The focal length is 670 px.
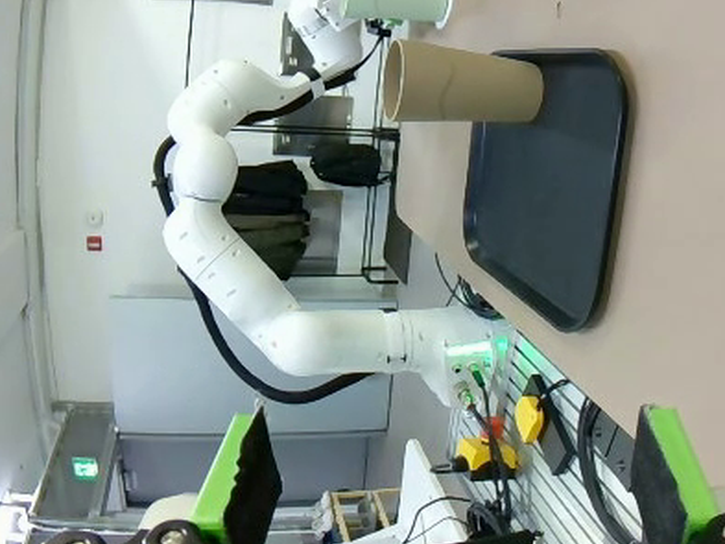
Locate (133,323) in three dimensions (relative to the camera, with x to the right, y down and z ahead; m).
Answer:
(-1.520, 0.348, 4.262)

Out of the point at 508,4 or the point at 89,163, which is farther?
the point at 89,163

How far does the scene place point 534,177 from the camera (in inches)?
27.20

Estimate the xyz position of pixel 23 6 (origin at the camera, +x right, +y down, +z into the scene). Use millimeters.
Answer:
(-2160, -1604, 3579)

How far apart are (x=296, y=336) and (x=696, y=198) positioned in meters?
0.704

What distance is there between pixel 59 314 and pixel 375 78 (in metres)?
2.794

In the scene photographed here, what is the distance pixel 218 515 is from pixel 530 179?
2.121ft

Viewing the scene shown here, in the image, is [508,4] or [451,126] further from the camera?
[451,126]

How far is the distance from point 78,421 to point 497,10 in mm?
4819

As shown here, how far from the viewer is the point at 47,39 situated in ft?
12.917

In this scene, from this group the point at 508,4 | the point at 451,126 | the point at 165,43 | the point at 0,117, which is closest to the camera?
the point at 508,4

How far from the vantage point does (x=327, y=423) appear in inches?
188.78

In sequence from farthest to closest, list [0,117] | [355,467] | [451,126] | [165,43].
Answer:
[355,467] → [165,43] → [0,117] → [451,126]

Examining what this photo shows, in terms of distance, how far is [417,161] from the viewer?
1.120m

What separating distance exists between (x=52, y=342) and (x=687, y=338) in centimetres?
486.4

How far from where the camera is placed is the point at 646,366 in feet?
1.629

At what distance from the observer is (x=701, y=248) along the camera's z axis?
43.2 cm

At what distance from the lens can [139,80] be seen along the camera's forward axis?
4.127m

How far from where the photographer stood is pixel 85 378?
4694 mm

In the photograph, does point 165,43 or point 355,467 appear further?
point 355,467

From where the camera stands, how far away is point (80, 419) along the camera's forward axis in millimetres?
4747

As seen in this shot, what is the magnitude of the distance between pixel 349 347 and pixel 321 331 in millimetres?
56

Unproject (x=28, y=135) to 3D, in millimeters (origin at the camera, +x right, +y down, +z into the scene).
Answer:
(-2184, -848, 3914)
